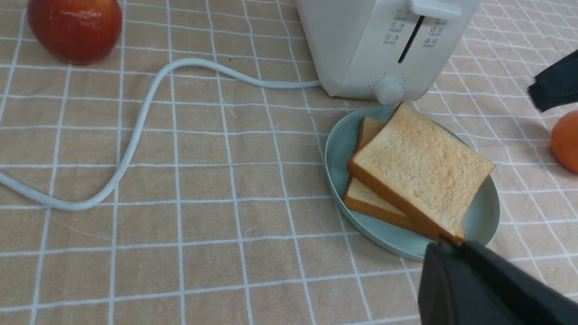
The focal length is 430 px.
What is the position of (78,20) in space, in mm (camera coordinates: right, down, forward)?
(-179, -121, 366)

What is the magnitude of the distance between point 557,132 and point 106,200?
508 millimetres

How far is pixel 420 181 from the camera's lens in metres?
0.394

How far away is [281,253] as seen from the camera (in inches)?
14.01

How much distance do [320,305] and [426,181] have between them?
0.152m

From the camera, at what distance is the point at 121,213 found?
0.333 metres

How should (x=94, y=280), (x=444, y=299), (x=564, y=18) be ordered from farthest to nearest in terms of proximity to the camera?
1. (x=564, y=18)
2. (x=94, y=280)
3. (x=444, y=299)

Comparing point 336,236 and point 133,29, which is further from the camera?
point 133,29

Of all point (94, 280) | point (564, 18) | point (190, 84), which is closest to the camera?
point (94, 280)

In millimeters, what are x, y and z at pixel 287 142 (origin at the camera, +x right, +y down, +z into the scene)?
(-2, -21, 429)

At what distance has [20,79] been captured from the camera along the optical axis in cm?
38.0

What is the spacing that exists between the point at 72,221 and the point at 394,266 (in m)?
0.267

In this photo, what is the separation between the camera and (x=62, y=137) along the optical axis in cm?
35.8

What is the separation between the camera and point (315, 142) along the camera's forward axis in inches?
17.38

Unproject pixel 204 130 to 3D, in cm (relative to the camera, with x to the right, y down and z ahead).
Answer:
(-8.1, -3.0, 40.9)

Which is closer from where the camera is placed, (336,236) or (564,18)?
(336,236)

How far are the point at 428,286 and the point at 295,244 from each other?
259 millimetres

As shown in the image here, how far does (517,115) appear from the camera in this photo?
22.99 inches

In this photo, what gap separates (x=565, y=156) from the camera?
51.3 cm

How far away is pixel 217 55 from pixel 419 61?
8.54 inches

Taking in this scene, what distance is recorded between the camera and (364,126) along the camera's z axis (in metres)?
0.430

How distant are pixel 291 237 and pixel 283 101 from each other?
16.5 cm

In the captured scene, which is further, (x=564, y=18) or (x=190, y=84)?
(x=564, y=18)
